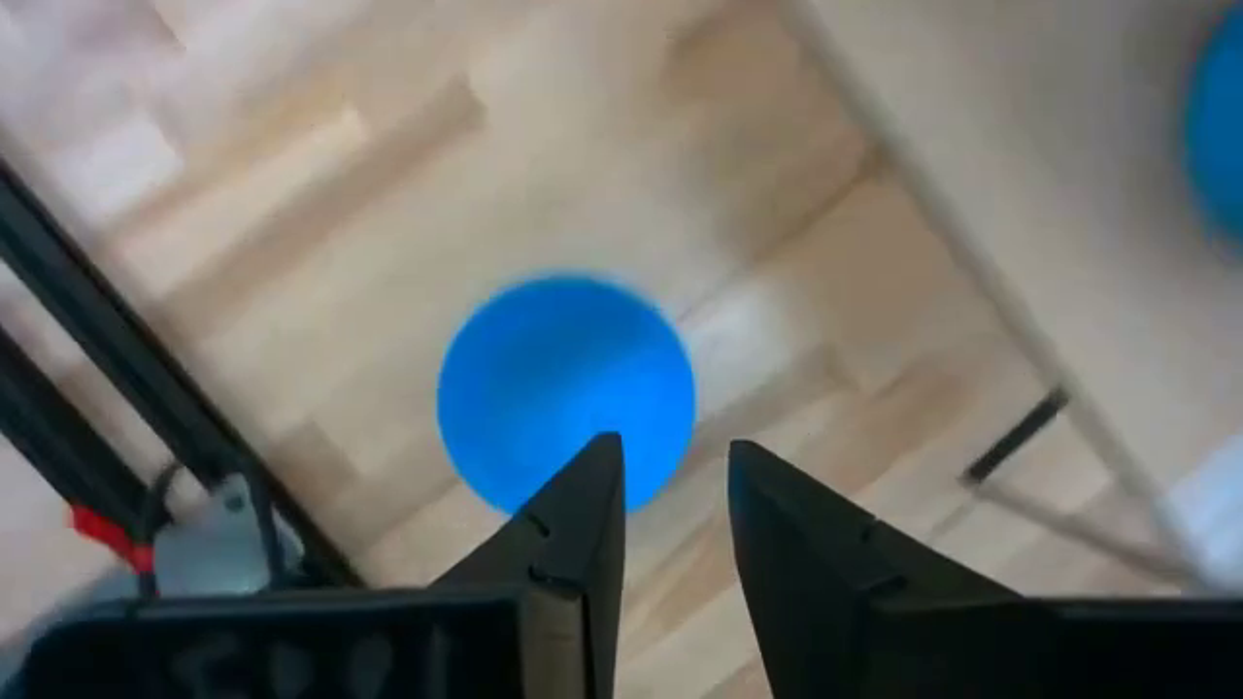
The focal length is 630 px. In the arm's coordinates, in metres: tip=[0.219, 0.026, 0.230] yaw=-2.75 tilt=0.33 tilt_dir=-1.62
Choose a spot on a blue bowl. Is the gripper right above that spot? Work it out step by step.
Blue bowl: pixel (568, 366)
Spot straight below the gripper: (585, 372)
Offset right in the image: about -0.008 m
Offset up in the image: about 0.003 m
Image right, in the arm's axes = (cos(yaw), sin(yaw)) = (cos(-2.75), sin(-2.75)) = (-0.924, -0.382)
Image up, in the arm's axes = (-sin(yaw), cos(yaw)) = (0.382, -0.924)
Move = offset right * image right + offset up * image up = -0.008 * (-0.924, -0.382) + 0.003 * (0.382, -0.924) = (0.009, 0.000) m
Goal = tip + move = (0.219, 0.026) + (0.009, 0.000) = (0.228, 0.026) m
Length of the move = sqrt(0.009^2 + 0.000^2) = 0.009 m
Lined up (within 0.02 m)? 0.009 < 0.02, so yes
